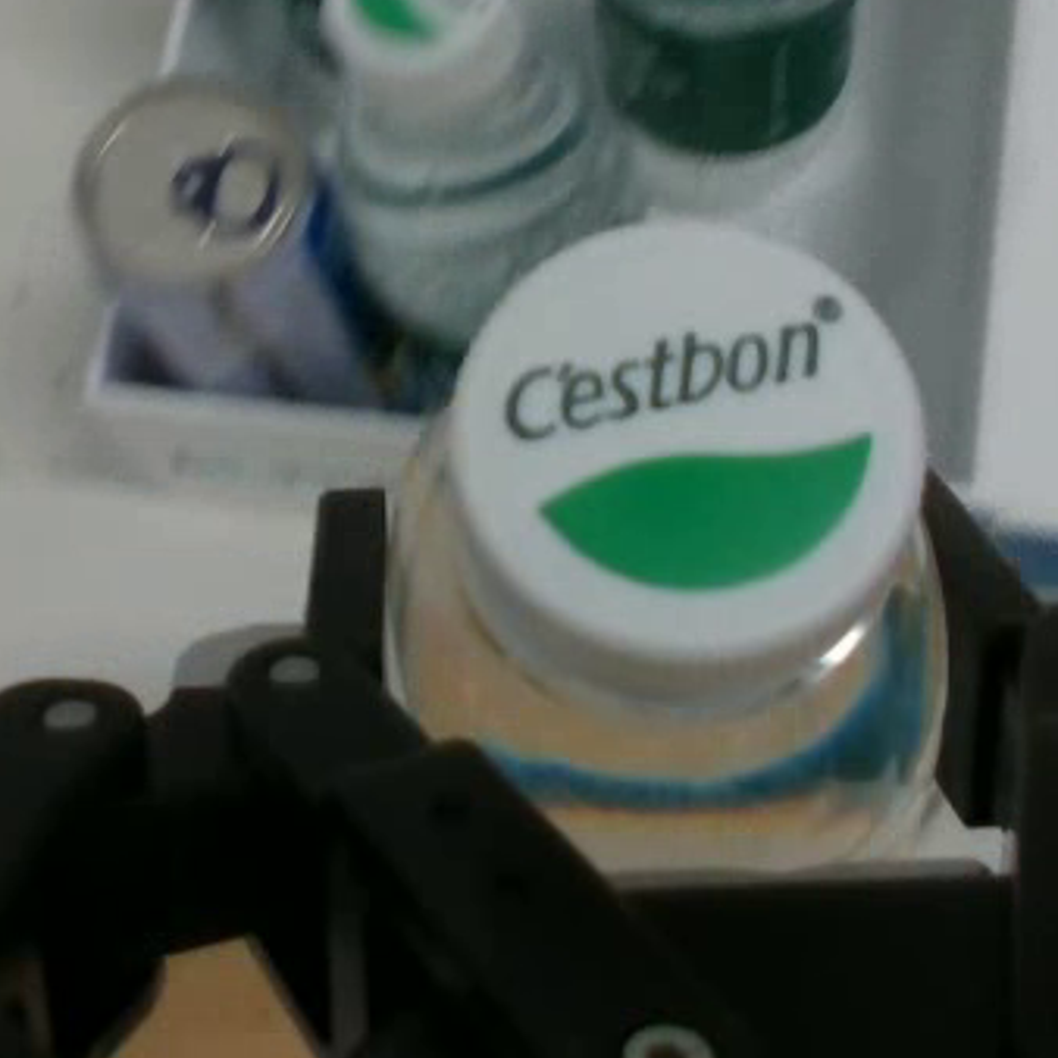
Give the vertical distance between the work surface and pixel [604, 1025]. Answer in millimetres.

It's 357 millimeters up.

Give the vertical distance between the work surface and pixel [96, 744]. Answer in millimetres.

Its height is 328 millimeters.

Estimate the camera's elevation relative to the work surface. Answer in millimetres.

The camera is at 457 millimeters.

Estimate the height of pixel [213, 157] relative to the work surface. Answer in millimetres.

It's 133 millimeters up.

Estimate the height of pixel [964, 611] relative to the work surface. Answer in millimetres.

It's 292 millimeters up.

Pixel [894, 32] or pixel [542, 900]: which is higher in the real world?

Pixel [542, 900] is higher.

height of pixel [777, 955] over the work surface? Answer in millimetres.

It's 339 millimeters up.

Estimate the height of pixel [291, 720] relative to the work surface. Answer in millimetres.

It's 325 millimeters up.

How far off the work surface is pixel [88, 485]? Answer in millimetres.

Its height is 0 millimeters.

